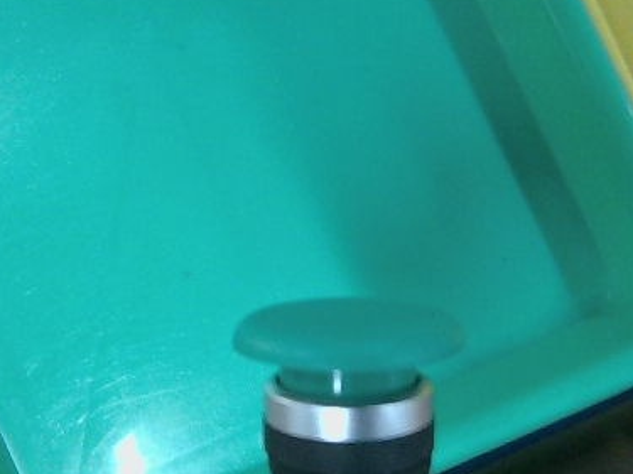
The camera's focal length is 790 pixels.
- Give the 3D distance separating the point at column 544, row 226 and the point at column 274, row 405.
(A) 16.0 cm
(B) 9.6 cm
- A
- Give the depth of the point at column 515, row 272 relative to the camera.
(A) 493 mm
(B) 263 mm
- B
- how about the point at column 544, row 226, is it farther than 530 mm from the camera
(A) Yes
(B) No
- B
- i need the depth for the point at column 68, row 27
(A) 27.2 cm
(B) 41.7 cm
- A
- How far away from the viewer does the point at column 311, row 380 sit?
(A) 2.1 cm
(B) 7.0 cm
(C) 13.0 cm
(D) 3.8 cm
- C
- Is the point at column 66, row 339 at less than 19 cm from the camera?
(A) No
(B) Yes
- A
